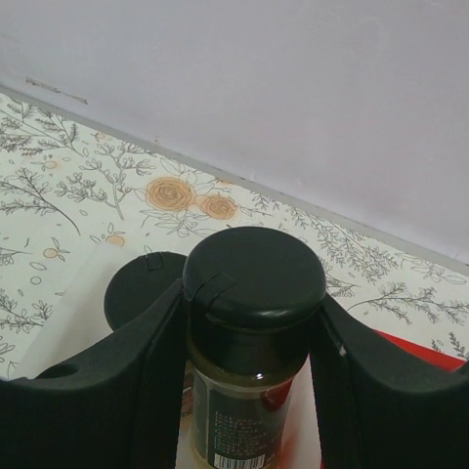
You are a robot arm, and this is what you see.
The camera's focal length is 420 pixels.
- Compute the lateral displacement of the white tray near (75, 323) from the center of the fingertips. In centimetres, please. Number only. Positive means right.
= -10.8
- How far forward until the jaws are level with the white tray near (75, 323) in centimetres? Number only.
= 4.1
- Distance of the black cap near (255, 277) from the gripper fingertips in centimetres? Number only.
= 3.4
